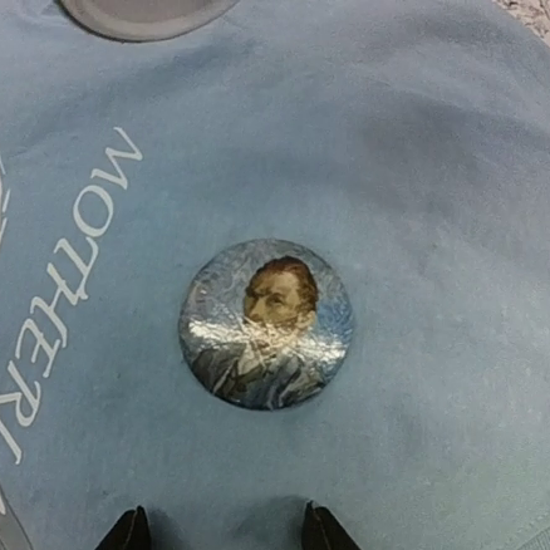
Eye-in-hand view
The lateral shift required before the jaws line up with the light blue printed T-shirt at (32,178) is 6.4 cm to the left.
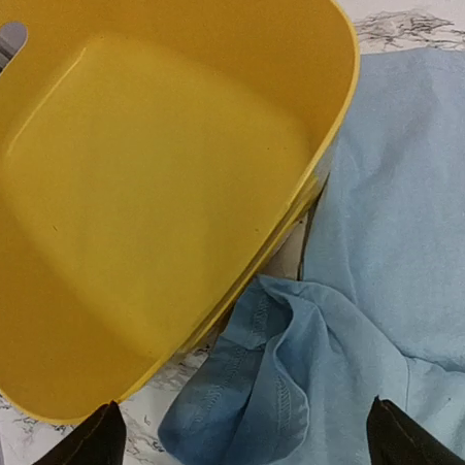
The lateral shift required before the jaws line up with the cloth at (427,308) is 10.9 cm to the right.
